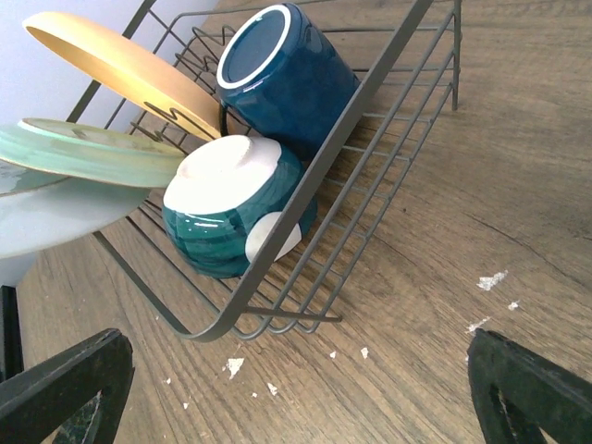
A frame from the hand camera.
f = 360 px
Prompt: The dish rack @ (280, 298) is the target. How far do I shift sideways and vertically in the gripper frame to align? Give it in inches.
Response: Left 0.4 in, then down 1.6 in

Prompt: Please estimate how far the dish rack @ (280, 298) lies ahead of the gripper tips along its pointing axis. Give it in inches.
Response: 3.0 in

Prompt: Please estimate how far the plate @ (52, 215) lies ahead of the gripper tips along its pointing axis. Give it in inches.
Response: 6.0 in

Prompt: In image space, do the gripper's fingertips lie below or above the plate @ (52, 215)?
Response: Below

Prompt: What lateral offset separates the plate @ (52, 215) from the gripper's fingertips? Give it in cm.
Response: Left 17.0 cm

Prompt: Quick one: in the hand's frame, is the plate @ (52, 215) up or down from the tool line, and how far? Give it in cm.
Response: Down 2.9 cm

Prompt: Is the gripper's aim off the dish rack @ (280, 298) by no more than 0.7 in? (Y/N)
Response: N

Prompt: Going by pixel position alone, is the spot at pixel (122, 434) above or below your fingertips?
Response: Below

